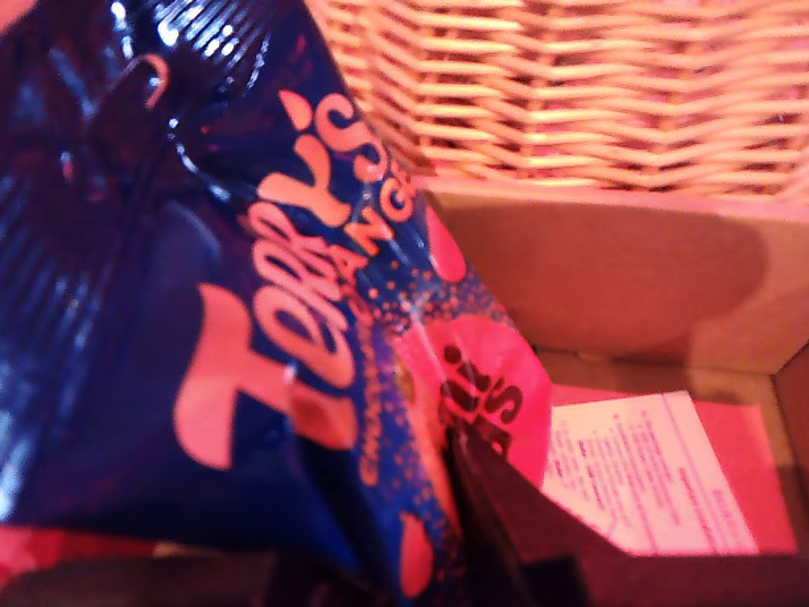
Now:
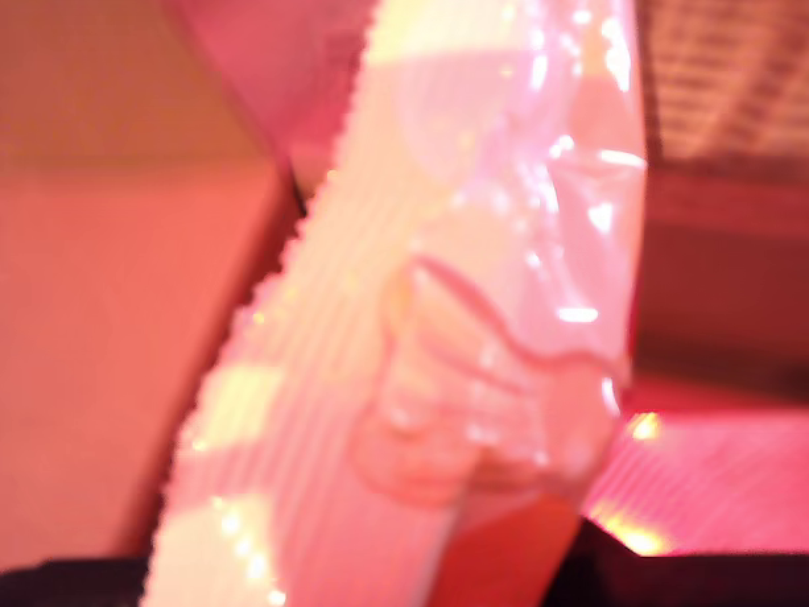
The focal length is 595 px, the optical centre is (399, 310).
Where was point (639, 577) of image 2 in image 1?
on the gripper
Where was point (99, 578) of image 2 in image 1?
on the gripper
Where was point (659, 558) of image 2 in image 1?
on the gripper
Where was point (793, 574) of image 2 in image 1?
on the gripper
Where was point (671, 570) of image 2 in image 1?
on the gripper
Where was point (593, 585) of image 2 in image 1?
on the gripper
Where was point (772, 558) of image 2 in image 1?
on the gripper
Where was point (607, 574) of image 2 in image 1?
on the gripper
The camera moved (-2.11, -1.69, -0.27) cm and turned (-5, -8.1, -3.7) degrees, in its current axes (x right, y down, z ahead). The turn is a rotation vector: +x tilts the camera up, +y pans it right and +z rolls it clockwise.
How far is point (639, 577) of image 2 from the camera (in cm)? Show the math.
Same point in image 1: it moves with the camera, so can't triangulate
Depth by eye ≈ 5.5 cm
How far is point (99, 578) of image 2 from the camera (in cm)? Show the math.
Same point in image 1: it moves with the camera, so can't triangulate
Depth by eye ≈ 5.7 cm
